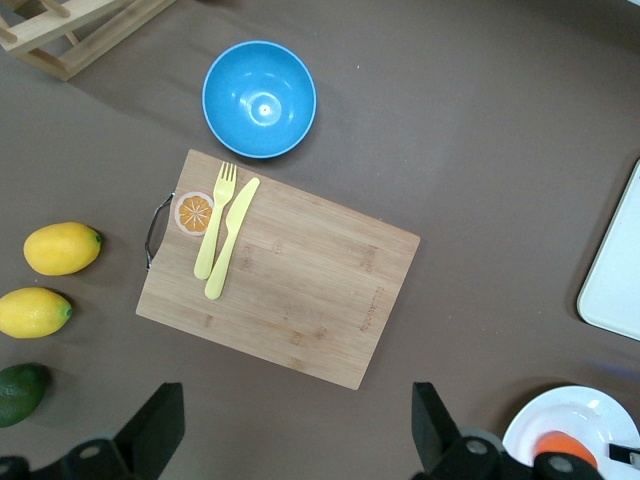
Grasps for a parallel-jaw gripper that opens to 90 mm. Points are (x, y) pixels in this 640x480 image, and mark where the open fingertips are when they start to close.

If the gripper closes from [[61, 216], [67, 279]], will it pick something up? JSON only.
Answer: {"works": true}

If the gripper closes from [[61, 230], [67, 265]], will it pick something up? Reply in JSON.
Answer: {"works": false, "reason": "too_narrow"}

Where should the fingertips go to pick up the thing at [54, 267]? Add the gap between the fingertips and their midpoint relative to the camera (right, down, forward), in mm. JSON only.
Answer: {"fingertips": [[56, 215], [77, 279]], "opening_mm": 86, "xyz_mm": [-334, 4, 502]}

